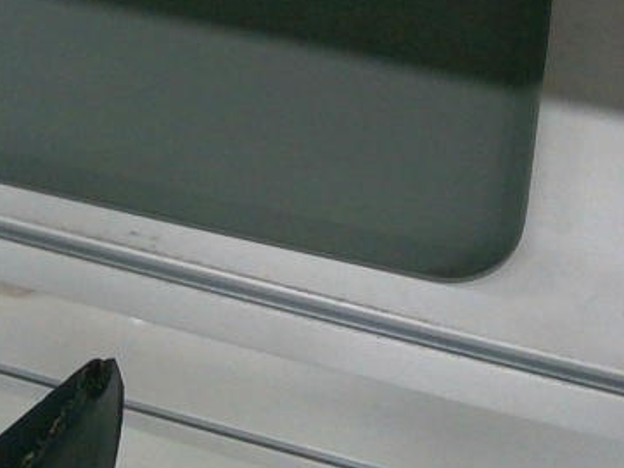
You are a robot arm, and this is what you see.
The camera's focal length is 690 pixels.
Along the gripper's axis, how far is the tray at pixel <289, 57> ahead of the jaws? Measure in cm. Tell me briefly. The tray at pixel <289, 57> is 25.9 cm ahead.
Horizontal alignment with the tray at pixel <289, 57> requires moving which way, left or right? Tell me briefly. Should be left.
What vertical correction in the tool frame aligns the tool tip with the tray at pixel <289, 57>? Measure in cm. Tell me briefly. You'd move 3.1 cm down.
